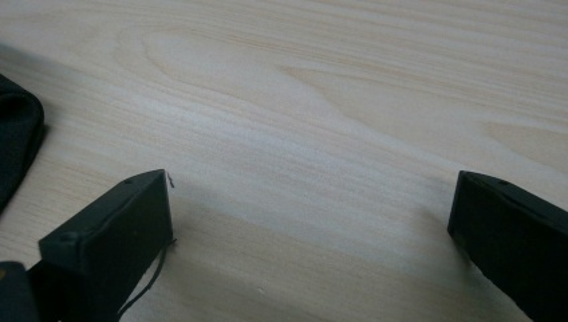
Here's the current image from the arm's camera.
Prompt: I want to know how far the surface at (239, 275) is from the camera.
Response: About 94 mm from the camera.

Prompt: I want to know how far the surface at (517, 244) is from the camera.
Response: About 65 mm from the camera.

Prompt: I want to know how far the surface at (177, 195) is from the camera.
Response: About 106 mm from the camera.

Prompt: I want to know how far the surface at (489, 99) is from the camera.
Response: About 124 mm from the camera.

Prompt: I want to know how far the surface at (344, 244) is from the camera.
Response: About 98 mm from the camera.

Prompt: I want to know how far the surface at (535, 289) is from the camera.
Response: About 62 mm from the camera.

